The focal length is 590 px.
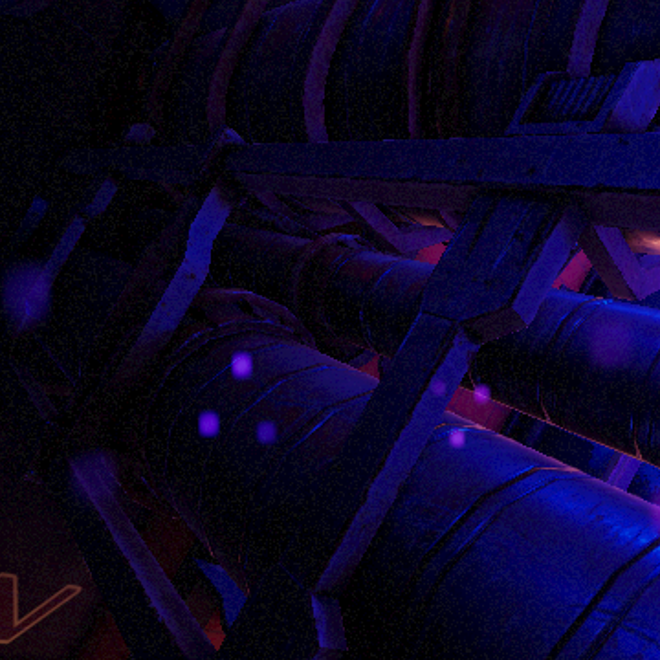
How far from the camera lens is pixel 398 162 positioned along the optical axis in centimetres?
252

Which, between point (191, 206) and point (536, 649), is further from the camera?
point (191, 206)

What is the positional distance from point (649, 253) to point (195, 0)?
5375 millimetres

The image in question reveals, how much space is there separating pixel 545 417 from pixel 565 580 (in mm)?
1426

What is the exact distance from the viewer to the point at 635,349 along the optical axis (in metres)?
2.46

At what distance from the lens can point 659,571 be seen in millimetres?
1515

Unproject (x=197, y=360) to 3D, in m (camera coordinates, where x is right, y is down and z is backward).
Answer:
(-0.80, 0.21, -3.64)

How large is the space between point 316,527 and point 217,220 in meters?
2.54

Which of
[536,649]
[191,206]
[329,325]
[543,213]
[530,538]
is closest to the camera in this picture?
[536,649]

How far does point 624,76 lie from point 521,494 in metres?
1.36

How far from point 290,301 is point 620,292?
2352 millimetres

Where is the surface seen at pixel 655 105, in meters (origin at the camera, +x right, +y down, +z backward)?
(1.07, -0.72, -1.97)

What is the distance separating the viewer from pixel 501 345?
2.99 metres

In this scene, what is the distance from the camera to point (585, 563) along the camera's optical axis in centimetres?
158

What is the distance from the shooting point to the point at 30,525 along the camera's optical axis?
26.7ft

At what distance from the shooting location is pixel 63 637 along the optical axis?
8.59m

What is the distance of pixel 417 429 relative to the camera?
182 cm

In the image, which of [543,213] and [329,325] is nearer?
[543,213]

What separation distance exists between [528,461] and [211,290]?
2.61 meters

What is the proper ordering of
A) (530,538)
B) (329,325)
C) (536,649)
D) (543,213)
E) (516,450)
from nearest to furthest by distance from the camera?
(536,649) < (530,538) < (543,213) < (516,450) < (329,325)

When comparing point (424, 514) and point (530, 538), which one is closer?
point (530, 538)

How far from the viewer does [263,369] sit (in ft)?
10.6

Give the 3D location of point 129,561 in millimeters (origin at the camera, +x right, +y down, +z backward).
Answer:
(-884, 1040, -2541)
